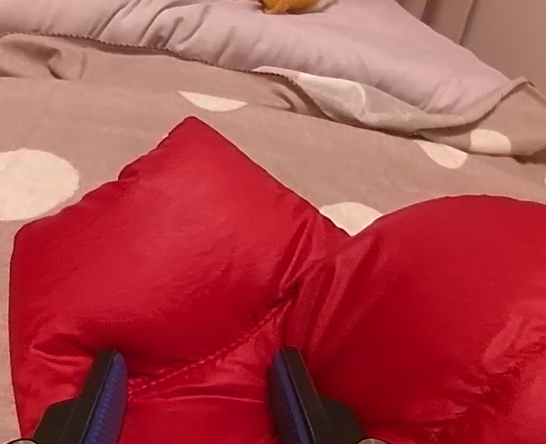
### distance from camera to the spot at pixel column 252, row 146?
Approximately 32.9 centimetres

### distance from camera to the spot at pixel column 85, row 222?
Approximately 13.2 centimetres

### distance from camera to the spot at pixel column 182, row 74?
Approximately 37.9 centimetres

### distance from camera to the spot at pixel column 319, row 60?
Approximately 44.4 centimetres

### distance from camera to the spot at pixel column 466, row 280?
Approximately 10.2 centimetres

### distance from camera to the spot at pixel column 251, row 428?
Approximately 10.1 centimetres

